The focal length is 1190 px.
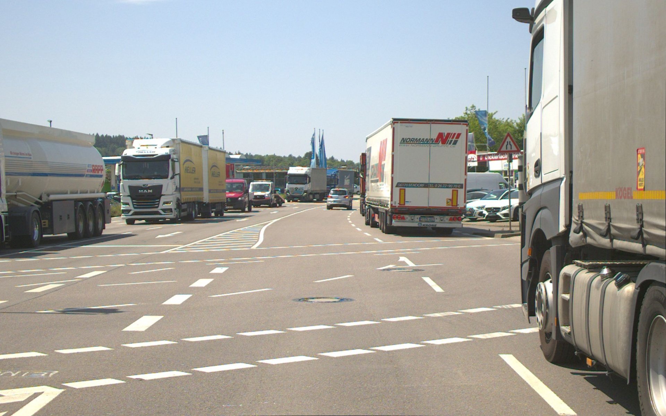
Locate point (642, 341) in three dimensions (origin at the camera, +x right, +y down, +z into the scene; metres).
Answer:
(1.87, 0.82, 7.12)

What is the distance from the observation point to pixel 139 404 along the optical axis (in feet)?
27.2

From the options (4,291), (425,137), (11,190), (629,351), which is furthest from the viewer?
(425,137)

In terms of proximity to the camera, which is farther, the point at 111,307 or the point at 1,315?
the point at 111,307

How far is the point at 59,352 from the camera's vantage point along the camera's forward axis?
35.8 ft

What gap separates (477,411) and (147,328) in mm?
5583

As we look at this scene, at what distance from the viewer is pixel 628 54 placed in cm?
752

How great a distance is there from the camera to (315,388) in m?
9.03

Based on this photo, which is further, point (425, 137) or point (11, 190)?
point (425, 137)

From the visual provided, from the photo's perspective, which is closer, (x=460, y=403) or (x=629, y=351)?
(x=629, y=351)

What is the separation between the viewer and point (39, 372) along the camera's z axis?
9.72 m

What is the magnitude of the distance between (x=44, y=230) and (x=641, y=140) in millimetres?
26756

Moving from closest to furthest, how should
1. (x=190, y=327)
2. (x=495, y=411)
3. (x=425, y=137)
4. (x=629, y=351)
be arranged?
(x=629, y=351)
(x=495, y=411)
(x=190, y=327)
(x=425, y=137)

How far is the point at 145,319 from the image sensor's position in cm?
1363

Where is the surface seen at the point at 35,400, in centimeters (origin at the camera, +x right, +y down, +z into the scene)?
(-211, 139, 849)

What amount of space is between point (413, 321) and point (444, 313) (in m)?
1.05

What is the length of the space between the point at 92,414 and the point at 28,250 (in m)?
21.8

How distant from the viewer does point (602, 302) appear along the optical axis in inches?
329

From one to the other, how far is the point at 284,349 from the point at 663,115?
5367 mm

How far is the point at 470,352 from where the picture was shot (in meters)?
11.0

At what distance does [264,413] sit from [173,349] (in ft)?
10.6

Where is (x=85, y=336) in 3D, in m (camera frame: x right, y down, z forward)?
(-2.47, 1.33, 11.93)

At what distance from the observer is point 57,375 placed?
9542 millimetres
